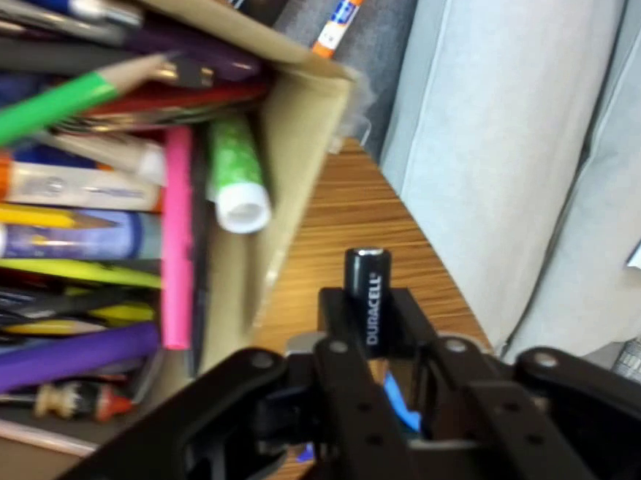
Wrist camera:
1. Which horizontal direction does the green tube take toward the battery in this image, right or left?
right
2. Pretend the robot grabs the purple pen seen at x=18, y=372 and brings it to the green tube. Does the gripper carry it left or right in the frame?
right
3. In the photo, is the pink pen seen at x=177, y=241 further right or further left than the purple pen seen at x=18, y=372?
right
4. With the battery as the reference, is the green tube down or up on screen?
up
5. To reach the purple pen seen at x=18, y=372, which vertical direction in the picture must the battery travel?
down
